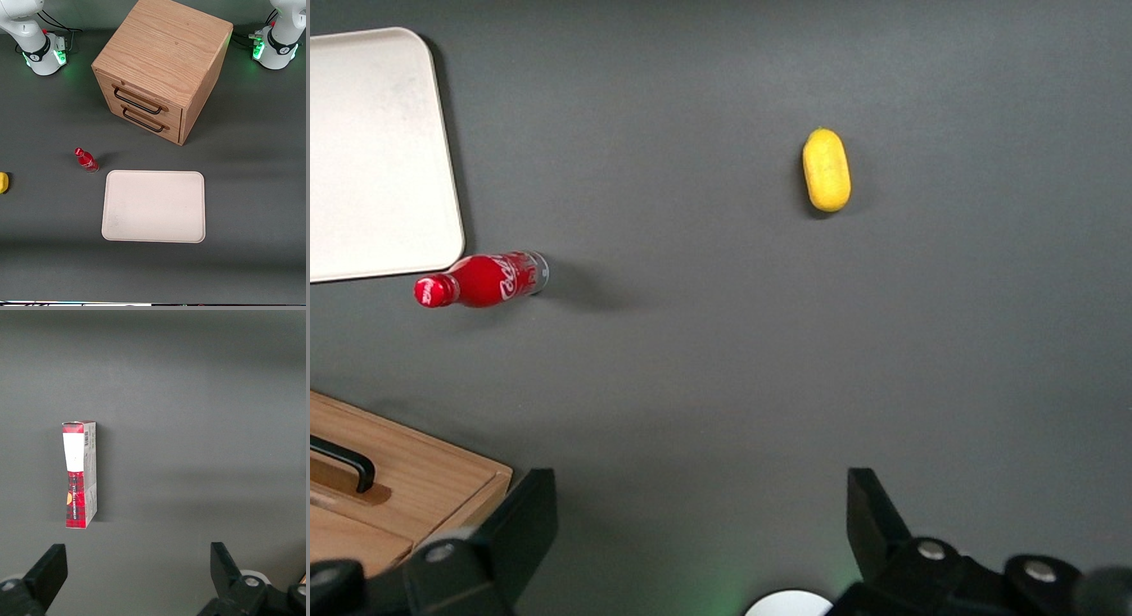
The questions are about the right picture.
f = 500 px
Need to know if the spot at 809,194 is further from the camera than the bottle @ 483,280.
Yes
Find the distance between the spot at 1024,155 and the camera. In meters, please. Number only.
0.554
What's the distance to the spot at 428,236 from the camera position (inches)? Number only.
22.9
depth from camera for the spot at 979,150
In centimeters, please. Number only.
55.4
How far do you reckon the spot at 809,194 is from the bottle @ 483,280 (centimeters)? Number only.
33.9
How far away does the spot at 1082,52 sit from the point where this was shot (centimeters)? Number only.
53.7
